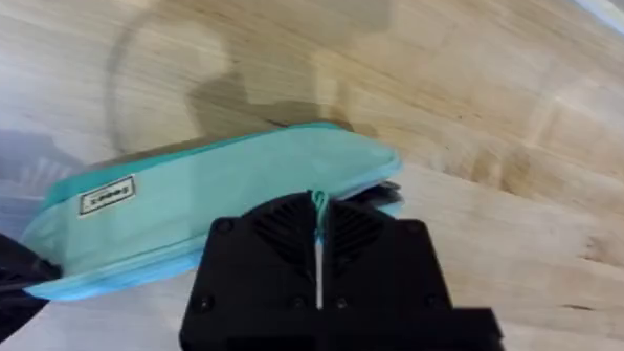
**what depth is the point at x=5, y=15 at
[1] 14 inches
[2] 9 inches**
[2] 9 inches

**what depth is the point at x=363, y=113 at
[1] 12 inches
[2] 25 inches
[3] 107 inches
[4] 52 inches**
[1] 12 inches

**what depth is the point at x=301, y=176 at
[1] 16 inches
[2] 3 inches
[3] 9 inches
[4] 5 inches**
[3] 9 inches

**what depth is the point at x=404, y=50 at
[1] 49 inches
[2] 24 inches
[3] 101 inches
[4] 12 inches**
[4] 12 inches

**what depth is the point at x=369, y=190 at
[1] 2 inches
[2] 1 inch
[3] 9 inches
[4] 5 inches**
[3] 9 inches

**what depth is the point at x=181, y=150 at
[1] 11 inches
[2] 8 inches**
[1] 11 inches

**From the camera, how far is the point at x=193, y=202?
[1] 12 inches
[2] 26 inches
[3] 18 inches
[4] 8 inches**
[4] 8 inches

